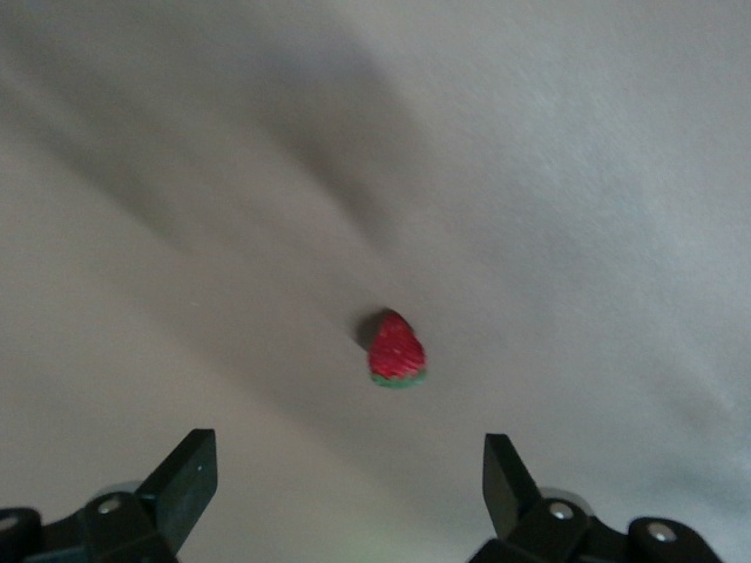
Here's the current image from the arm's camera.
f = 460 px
What's the z-distance of the small red strawberry from the camera?

Approx. 0.228 m.

Determine whether the small red strawberry is narrower than 0.01 m.

No.

The length of the small red strawberry is what?

Approx. 0.038 m.

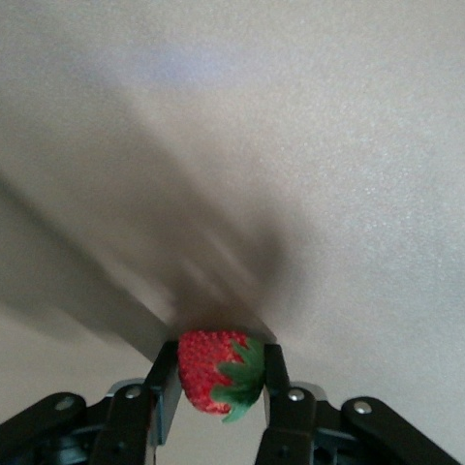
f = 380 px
What's the z-distance of the strawberry from the camera?

Approx. 0.137 m.

Determine whether the strawberry is narrower than 0.07 m.

Yes.

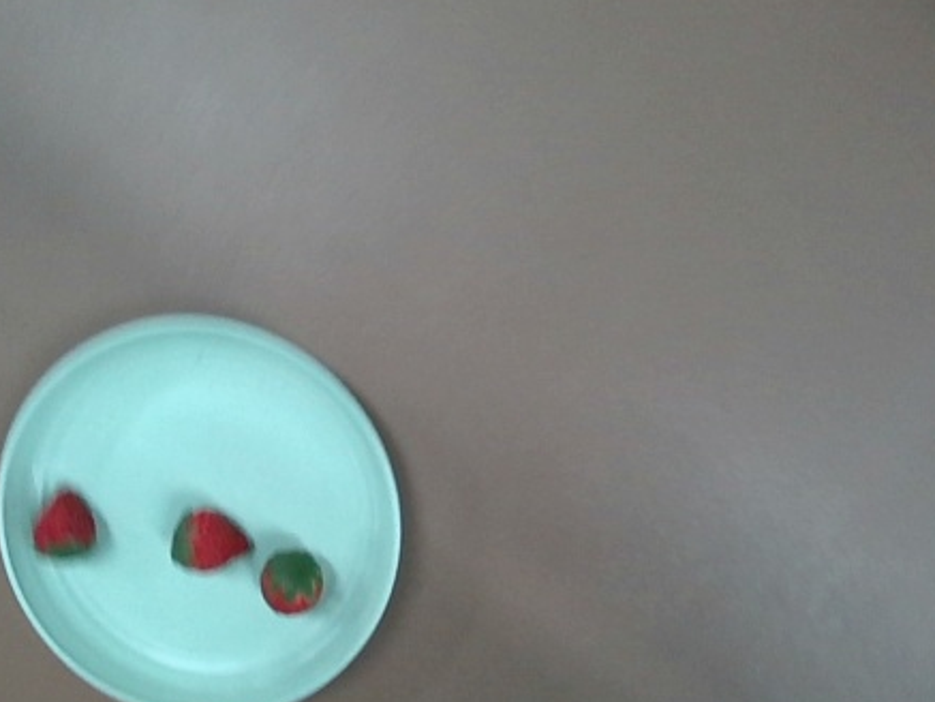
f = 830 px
What's the z-distance of the small red strawberry @ (208, 540) from the camera?

Approx. 0.405 m.

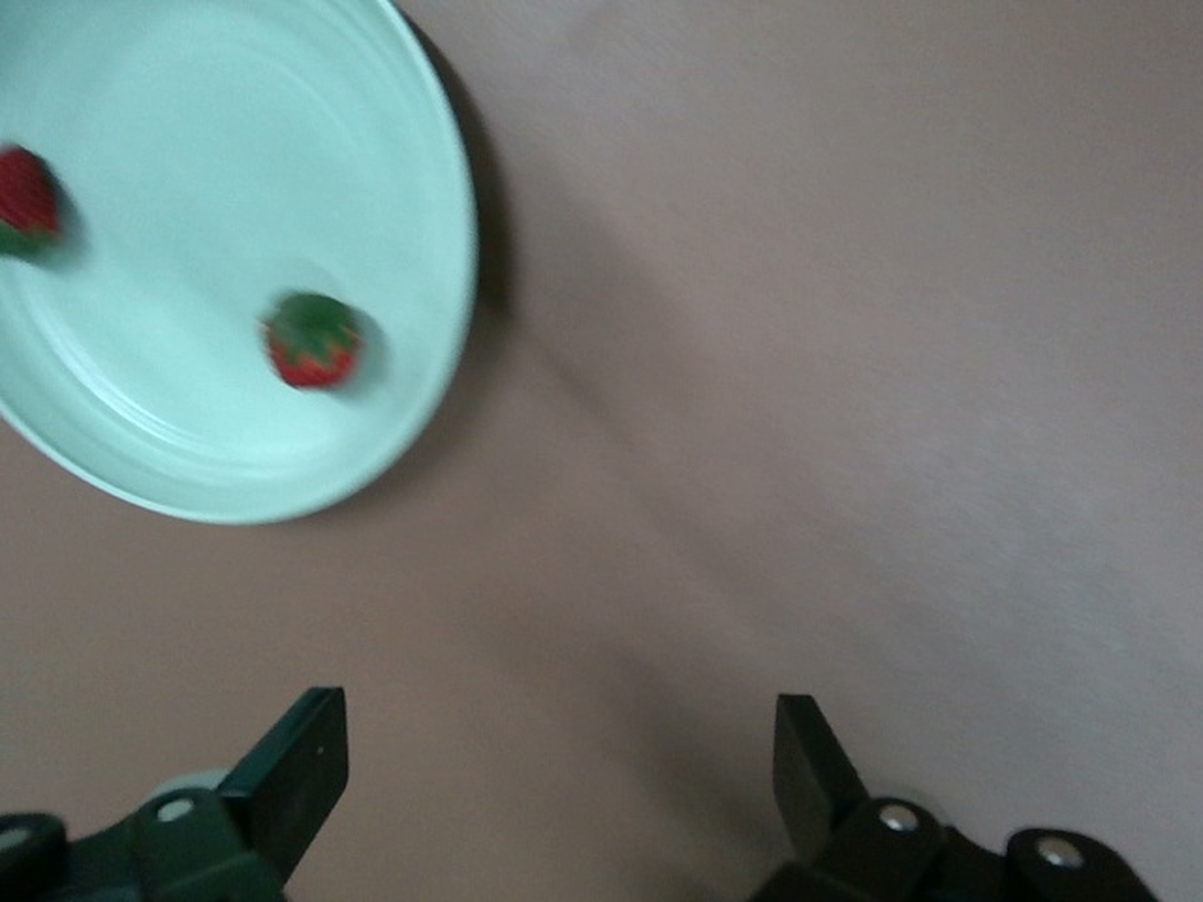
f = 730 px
What's the z-distance of the small red strawberry @ (311, 329) from the camera?

Approx. 0.234 m.

